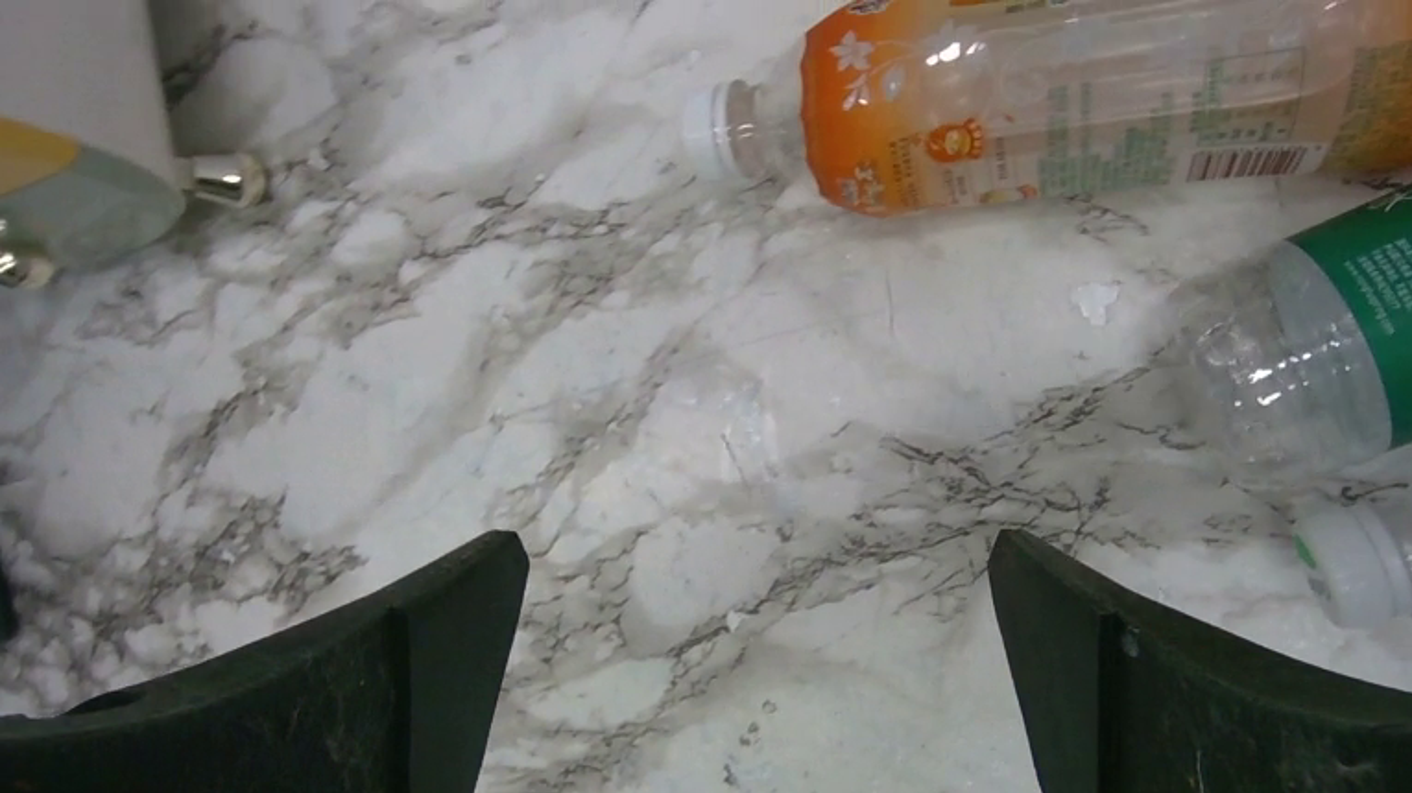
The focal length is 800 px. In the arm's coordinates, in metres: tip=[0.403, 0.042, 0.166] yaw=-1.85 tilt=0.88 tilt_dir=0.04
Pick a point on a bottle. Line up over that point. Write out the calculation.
Bottle: pixel (1372, 336)
Where the gripper would land: (911, 476)
Gap right in the image ≈ 0.122 m
Gap up in the image ≈ 0.042 m
Image right, in the arm's axes = (cos(yaw), sin(yaw)) = (cos(-1.85), sin(-1.85)) = (-0.276, -0.961)
Image up, in the arm's axes = (-sin(yaw), cos(yaw)) = (0.961, -0.276)
Move = gap right * image right + gap up * image up = 0.122 * (-0.276, -0.961) + 0.042 * (0.961, -0.276) = (0.007, -0.129) m
New position = tip + move = (0.403, 0.042) + (0.007, -0.129) = (0.410, -0.087) m
Distance to move = sqrt(0.007^2 + (-0.129)^2) = 0.129 m
Lined up already (within 0.02 m)? 0.129 >= 0.02, so no
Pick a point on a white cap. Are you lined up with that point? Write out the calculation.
White cap: pixel (1361, 579)
Where the gripper would land: (911, 476)
Gap right in the image ≈ 0.128 m
Gap up in the image ≈ -0.021 m
Image right, in the arm's axes = (cos(yaw), sin(yaw)) = (cos(-1.85), sin(-1.85)) = (-0.276, -0.961)
Image up, in the arm's axes = (-sin(yaw), cos(yaw)) = (0.961, -0.276)
Move = gap right * image right + gap up * image up = 0.128 * (-0.276, -0.961) + (-0.021) * (0.961, -0.276) = (-0.056, -0.117) m
New position = tip + move = (0.403, 0.042) + (-0.056, -0.117) = (0.347, -0.075) m
Distance to move = sqrt((-0.056)^2 + (-0.117)^2) = 0.130 m
Lined up (within 0.02 m)? 0.130 >= 0.02, so no
